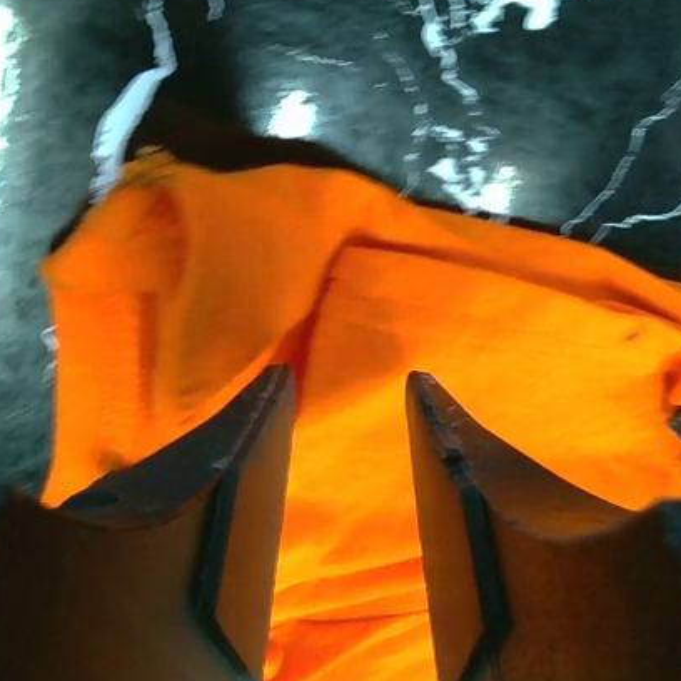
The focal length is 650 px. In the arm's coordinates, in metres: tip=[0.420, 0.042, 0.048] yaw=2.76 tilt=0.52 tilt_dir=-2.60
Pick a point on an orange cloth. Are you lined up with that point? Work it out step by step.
Orange cloth: at (201, 277)
Where the gripper would land: (328, 349)
Offset right in the picture ≈ -0.029 m
Offset up in the picture ≈ 0.025 m
Picture right, in the arm's axes = (cos(yaw), sin(yaw)) = (cos(2.76), sin(2.76)) = (-0.928, 0.372)
Picture up, in the arm's axes = (-sin(yaw), cos(yaw)) = (-0.372, -0.928)
Move = offset right * picture right + offset up * picture up = -0.029 * (-0.928, 0.372) + 0.025 * (-0.372, -0.928) = (0.018, -0.034) m
Goal = tip + move = (0.420, 0.042) + (0.018, -0.034) = (0.438, 0.008) m
Length of the move = sqrt(0.018^2 + (-0.034)^2) = 0.038 m
Lined up (within 0.02 m)? 0.038 >= 0.02, so no
